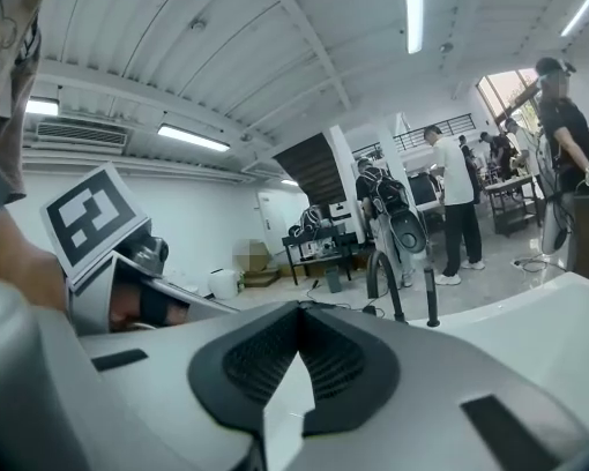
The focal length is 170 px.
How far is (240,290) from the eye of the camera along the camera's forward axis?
3420 millimetres

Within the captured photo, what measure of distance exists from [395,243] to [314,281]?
5.016 ft

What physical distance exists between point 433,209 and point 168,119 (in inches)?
154.41

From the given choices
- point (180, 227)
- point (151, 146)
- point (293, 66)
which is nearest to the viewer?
point (293, 66)

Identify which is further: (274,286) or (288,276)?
(288,276)

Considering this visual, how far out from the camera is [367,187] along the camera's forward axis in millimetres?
1756

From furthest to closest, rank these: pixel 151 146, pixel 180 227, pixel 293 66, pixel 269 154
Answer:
pixel 269 154 → pixel 180 227 → pixel 151 146 → pixel 293 66

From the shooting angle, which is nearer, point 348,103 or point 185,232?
point 348,103

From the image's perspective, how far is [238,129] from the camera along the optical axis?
2.411 metres

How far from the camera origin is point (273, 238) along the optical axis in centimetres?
517.5

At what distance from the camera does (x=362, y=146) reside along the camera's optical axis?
20.853ft

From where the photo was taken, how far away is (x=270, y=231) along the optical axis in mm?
5114

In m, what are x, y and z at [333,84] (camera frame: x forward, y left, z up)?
(1.953, -0.564, 2.184)

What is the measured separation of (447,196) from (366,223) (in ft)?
5.710

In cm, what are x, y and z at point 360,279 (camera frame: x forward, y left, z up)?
(237.0, -93.5, -64.4)

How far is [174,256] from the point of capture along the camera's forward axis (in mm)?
2852

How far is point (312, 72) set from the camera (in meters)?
1.661

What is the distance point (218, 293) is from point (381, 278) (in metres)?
2.744

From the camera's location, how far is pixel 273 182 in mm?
5381

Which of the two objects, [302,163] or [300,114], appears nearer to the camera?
[300,114]

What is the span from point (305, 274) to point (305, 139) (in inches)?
103.20

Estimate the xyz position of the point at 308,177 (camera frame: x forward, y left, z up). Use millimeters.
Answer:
(4262, -369, 1489)

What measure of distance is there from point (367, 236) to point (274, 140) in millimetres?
2615
